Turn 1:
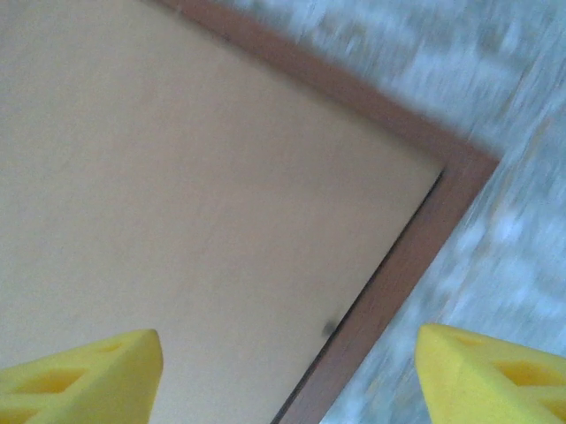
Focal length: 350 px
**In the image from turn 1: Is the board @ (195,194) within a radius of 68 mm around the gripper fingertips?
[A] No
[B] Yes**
A

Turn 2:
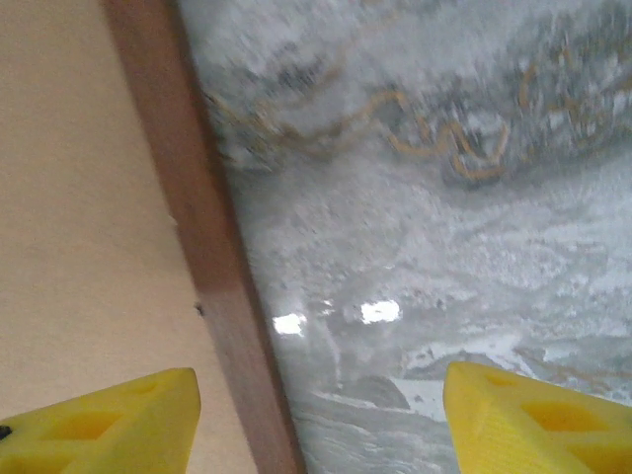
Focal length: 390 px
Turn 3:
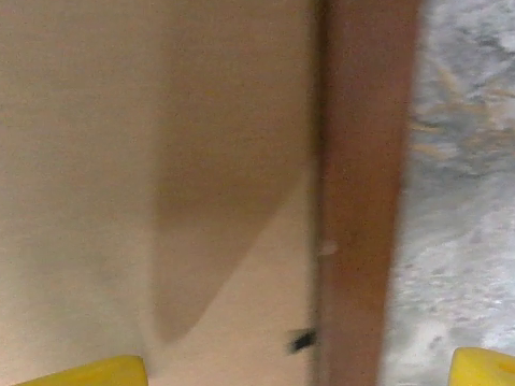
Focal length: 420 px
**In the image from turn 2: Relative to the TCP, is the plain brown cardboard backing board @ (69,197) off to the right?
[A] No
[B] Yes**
A

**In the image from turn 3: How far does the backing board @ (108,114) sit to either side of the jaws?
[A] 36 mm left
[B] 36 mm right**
A

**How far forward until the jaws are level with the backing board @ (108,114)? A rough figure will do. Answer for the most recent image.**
10 mm

